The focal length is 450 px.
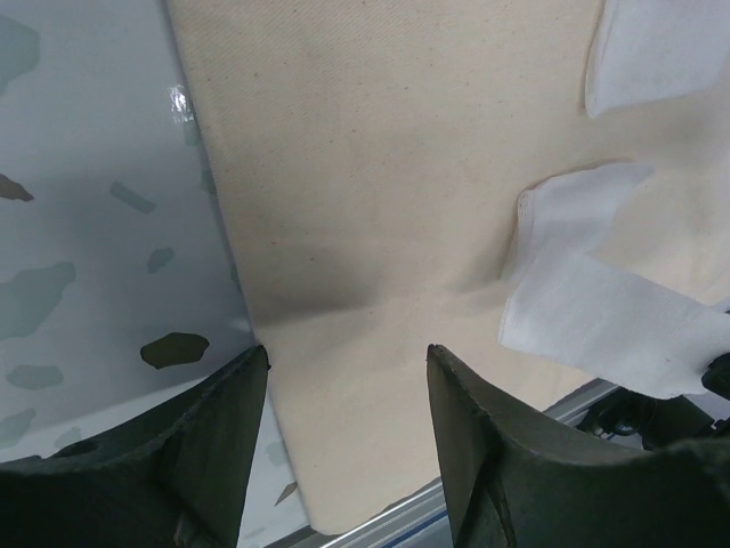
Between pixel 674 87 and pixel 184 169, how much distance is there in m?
0.190

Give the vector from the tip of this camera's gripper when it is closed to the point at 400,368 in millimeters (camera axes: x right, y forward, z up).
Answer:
(21, 53, -16)

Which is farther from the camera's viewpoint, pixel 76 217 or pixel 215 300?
pixel 215 300

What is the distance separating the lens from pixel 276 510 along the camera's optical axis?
225 mm

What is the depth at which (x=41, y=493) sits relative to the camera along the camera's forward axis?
1.76 inches

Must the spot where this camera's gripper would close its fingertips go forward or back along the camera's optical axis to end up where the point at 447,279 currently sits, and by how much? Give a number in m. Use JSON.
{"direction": "forward", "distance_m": 0.030}

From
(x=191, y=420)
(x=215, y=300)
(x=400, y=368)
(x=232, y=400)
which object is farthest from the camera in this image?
(x=400, y=368)

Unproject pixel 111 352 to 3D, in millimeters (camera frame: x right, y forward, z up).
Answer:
(-72, 121, -20)

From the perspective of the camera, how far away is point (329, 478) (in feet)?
0.756

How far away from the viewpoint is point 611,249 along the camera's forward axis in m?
0.239

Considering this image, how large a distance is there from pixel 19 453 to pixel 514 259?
0.612ft

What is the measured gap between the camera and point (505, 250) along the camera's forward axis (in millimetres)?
187

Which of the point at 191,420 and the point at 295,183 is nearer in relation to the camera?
the point at 191,420

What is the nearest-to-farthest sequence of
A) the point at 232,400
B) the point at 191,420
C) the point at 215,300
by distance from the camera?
the point at 191,420
the point at 232,400
the point at 215,300

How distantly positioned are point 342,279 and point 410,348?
6.1 cm

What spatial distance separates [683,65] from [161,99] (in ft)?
0.628

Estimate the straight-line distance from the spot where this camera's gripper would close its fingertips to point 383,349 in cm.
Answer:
4.0

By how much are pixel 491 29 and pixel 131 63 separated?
91 mm

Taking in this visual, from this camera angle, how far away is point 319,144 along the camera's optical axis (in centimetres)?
11.5

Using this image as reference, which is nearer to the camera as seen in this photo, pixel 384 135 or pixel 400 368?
pixel 384 135

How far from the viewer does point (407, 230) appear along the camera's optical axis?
0.150m

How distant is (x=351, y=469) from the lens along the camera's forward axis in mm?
237

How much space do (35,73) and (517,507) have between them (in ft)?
0.359

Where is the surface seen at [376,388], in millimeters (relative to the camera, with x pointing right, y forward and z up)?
(2, 201, -50)

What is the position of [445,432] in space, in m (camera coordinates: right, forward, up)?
(0.019, 0.118, -0.041)

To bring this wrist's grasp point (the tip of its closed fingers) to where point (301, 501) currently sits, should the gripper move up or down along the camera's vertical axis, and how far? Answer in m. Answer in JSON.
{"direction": "down", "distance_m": 0.094}

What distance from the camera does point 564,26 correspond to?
0.133m
